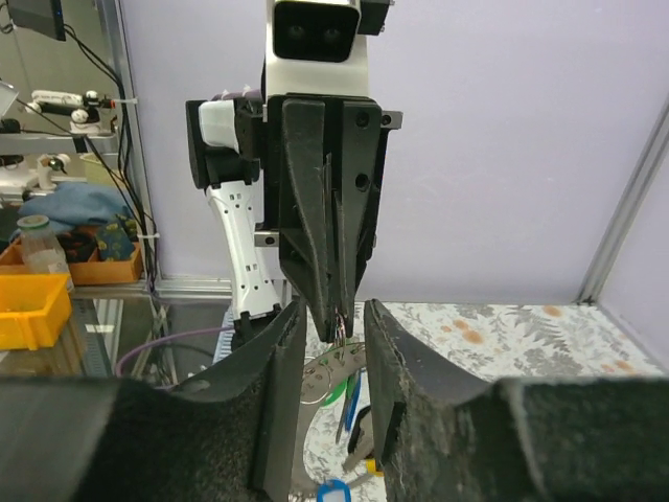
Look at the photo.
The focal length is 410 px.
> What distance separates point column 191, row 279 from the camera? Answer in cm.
89.3 centimetres
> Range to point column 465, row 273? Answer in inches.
37.6 inches
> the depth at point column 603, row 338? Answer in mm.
843 millimetres
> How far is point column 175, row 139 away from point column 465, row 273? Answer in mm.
681 millimetres
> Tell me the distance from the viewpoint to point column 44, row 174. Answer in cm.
119.9 centimetres
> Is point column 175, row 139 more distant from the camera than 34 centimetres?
yes
